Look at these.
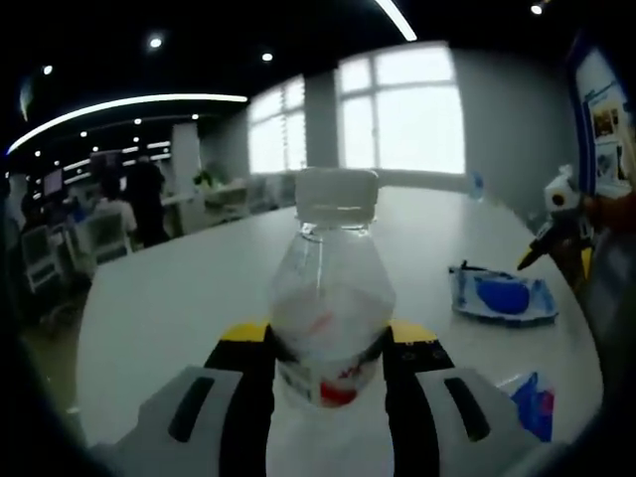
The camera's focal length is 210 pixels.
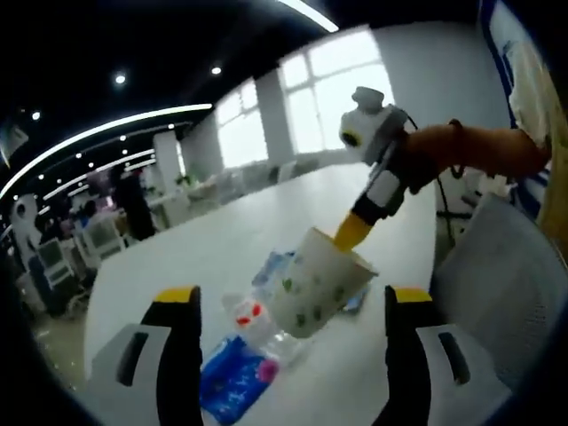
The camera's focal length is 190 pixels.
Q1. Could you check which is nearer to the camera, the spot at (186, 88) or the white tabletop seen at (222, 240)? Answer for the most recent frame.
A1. the white tabletop seen at (222, 240)

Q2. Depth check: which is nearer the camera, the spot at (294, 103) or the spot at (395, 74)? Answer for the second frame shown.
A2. the spot at (395, 74)

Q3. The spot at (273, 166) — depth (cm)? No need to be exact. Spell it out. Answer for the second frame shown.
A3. two hundred ninety-one centimetres

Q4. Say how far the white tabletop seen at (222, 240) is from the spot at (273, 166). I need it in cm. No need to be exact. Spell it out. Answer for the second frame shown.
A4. two hundred thirty-eight centimetres

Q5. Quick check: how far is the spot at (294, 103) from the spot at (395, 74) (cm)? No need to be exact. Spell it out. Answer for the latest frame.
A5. one hundred sixty-eight centimetres

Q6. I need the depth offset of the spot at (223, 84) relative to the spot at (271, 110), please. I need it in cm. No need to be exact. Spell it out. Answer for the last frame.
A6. fifty-one centimetres

